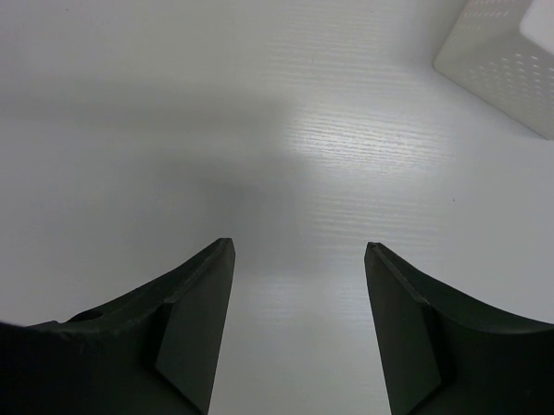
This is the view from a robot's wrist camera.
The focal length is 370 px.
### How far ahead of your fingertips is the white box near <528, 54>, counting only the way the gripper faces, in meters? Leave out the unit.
0.099

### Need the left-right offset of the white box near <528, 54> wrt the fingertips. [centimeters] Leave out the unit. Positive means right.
12.3

